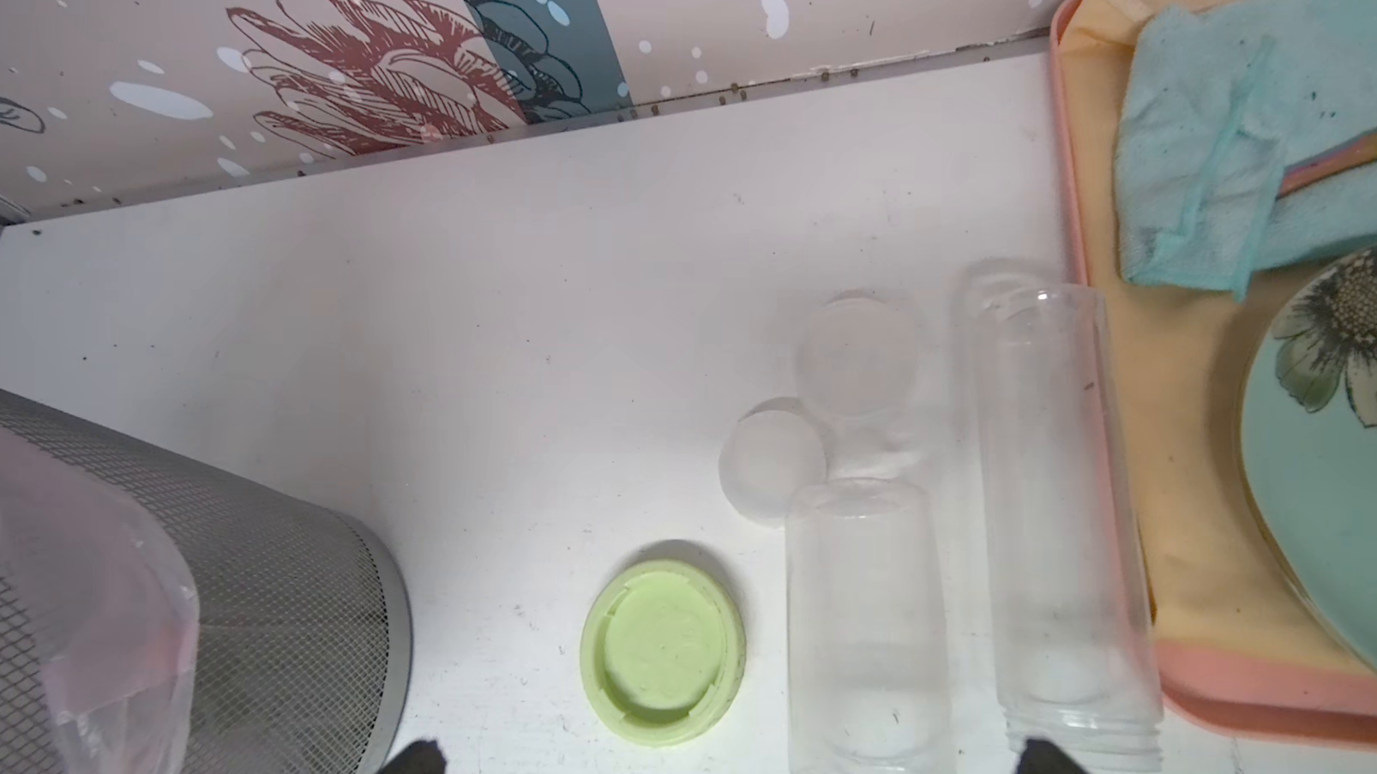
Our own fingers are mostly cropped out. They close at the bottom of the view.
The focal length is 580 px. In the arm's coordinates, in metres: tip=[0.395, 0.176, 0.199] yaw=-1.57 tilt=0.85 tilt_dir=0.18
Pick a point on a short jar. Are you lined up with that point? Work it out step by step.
Short jar: pixel (870, 646)
Going straight down, the gripper lands at: (805, 715)
Offset right in the picture ≈ 0.031 m
Offset up in the picture ≈ 0.028 m
Picture right, in the arm's axes = (cos(yaw), sin(yaw)) = (cos(-1.57), sin(-1.57)) = (0.001, -1.000)
Picture up, in the arm's axes = (-sin(yaw), cos(yaw)) = (1.000, 0.001)
Move = offset right * picture right + offset up * picture up = 0.031 * (0.001, -1.000) + 0.028 * (1.000, 0.001) = (0.028, -0.031) m
New position = tip + move = (0.395, 0.176) + (0.028, -0.031) = (0.423, 0.145) m
Length of the move = sqrt(0.028^2 + (-0.031)^2) = 0.042 m
Lined up (within 0.02 m)? 0.042 >= 0.02, so no
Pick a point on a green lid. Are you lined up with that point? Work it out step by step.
Green lid: pixel (664, 646)
Going straight down, the gripper lands at: (805, 715)
Offset right in the picture ≈ -0.067 m
Offset up in the picture ≈ 0.027 m
Picture right, in the arm's axes = (cos(yaw), sin(yaw)) = (cos(-1.57), sin(-1.57)) = (0.001, -1.000)
Picture up, in the arm's axes = (-sin(yaw), cos(yaw)) = (1.000, 0.001)
Move = offset right * picture right + offset up * picture up = -0.067 * (0.001, -1.000) + 0.027 * (1.000, 0.001) = (0.027, 0.067) m
New position = tip + move = (0.395, 0.176) + (0.027, 0.067) = (0.422, 0.243) m
Length of the move = sqrt(0.027^2 + 0.067^2) = 0.072 m
Lined up (within 0.02 m)? 0.072 >= 0.02, so no
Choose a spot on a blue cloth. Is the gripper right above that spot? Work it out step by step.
Blue cloth: pixel (1190, 135)
Going straight down, the gripper lands at: (805, 715)
Offset right in the picture ≈ 0.209 m
Offset up in the picture ≈ 0.260 m
Picture right, in the arm's axes = (cos(yaw), sin(yaw)) = (cos(-1.57), sin(-1.57)) = (0.001, -1.000)
Picture up, in the arm's axes = (-sin(yaw), cos(yaw)) = (1.000, 0.001)
Move = offset right * picture right + offset up * picture up = 0.209 * (0.001, -1.000) + 0.260 * (1.000, 0.001) = (0.260, -0.209) m
New position = tip + move = (0.395, 0.176) + (0.260, -0.209) = (0.655, -0.033) m
Length of the move = sqrt(0.260^2 + (-0.209)^2) = 0.334 m
Lined up (within 0.02 m)? 0.334 >= 0.02, so no
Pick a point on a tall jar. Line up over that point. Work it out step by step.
Tall jar: pixel (1065, 511)
Going straight down, the gripper lands at: (805, 715)
Offset right in the picture ≈ 0.124 m
Offset up in the picture ≈ 0.084 m
Picture right, in the arm's axes = (cos(yaw), sin(yaw)) = (cos(-1.57), sin(-1.57)) = (0.001, -1.000)
Picture up, in the arm's axes = (-sin(yaw), cos(yaw)) = (1.000, 0.001)
Move = offset right * picture right + offset up * picture up = 0.124 * (0.001, -1.000) + 0.084 * (1.000, 0.001) = (0.084, -0.124) m
New position = tip + move = (0.395, 0.176) + (0.084, -0.124) = (0.479, 0.052) m
Length of the move = sqrt(0.084^2 + (-0.124)^2) = 0.150 m
Already lined up (within 0.02 m)? 0.150 >= 0.02, so no
